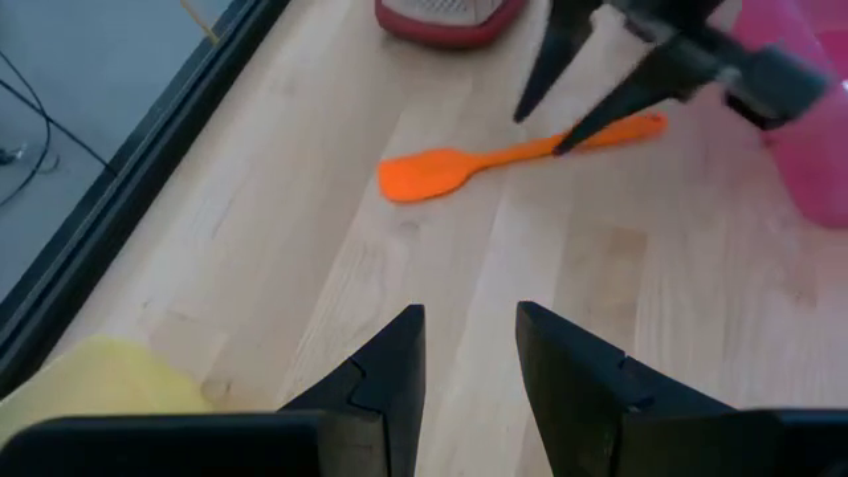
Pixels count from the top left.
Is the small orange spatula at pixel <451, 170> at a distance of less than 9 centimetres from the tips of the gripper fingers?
no

